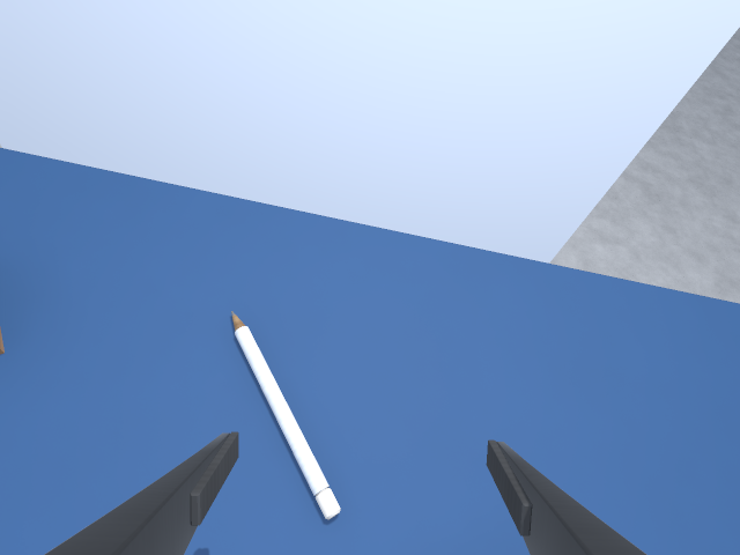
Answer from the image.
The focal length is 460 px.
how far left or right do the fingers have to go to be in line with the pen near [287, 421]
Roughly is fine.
Probably 4 centimeters left.

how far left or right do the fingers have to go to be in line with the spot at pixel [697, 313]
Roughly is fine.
Probably 22 centimeters right.

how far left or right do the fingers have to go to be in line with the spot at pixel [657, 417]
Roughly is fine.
Probably 16 centimeters right.

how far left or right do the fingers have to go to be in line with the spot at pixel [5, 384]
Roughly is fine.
Probably 17 centimeters left.

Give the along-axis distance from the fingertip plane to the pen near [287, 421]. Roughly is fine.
Roughly 7 centimeters.

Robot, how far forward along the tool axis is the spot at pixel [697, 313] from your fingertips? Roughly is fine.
Estimated 16 centimeters.

